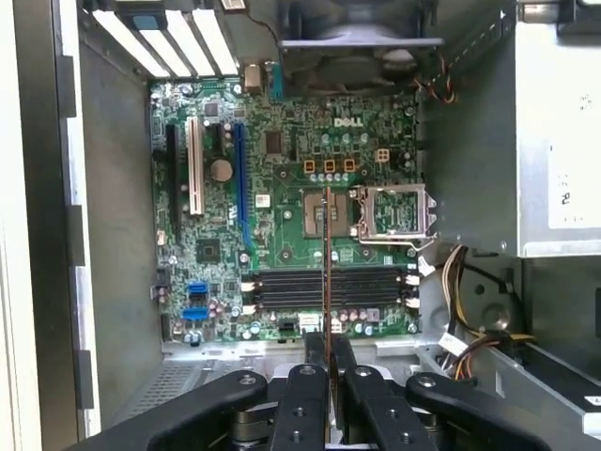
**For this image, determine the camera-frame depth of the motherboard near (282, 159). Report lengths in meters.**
0.344 meters from the camera.

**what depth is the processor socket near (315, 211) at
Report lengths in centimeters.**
It's 34.6 centimeters away.

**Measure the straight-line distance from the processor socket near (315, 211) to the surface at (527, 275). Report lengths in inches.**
Roughly 8.6 inches in a straight line.

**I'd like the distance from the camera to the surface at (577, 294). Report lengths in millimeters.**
The depth is 286 millimeters.

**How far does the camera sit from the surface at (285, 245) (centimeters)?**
The camera is 34.9 centimeters from the surface at (285, 245).

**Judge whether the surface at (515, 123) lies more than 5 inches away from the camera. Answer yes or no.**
Yes.

